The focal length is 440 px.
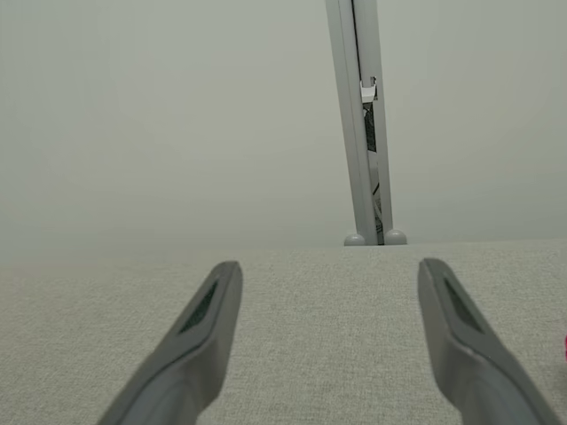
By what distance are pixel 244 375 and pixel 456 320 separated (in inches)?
9.75

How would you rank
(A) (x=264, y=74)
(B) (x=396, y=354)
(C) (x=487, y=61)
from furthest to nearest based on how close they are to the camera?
(A) (x=264, y=74)
(C) (x=487, y=61)
(B) (x=396, y=354)

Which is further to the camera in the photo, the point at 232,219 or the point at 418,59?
the point at 232,219

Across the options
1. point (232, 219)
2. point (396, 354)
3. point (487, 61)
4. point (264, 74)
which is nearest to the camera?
point (396, 354)

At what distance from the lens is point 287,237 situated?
2.617ft

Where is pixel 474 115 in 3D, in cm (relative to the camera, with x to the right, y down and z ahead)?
(28.7, -14.7, 64.4)

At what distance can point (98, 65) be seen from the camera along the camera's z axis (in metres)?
0.755

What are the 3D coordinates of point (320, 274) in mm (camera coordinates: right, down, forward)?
(36, 60, 421)

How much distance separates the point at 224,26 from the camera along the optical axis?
67.9cm

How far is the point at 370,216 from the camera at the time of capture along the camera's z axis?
29.79 inches

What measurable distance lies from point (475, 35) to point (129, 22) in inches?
20.38

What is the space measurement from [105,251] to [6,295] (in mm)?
409

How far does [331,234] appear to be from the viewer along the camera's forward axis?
78.0 cm

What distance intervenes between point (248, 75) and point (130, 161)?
0.274 meters

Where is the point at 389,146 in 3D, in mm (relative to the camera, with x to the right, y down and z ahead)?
(171, -106, 699)

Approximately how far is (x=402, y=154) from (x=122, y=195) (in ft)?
1.699

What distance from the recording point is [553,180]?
649mm

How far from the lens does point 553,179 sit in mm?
649

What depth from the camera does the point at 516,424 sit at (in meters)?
0.061

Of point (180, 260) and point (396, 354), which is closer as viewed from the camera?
point (396, 354)

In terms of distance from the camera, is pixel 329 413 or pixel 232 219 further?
pixel 232 219

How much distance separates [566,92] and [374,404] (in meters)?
0.565

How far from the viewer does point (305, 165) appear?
737mm
